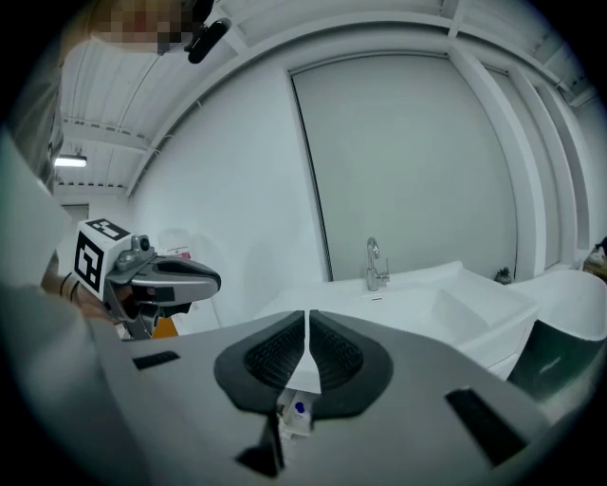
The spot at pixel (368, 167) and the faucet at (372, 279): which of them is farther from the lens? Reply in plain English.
The spot at pixel (368, 167) is further.
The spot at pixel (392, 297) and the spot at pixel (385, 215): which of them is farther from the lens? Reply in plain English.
The spot at pixel (385, 215) is further.
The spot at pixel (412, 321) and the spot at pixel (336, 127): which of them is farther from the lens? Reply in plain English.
The spot at pixel (336, 127) is further.
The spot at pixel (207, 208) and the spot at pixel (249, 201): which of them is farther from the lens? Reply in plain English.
The spot at pixel (207, 208) is further.
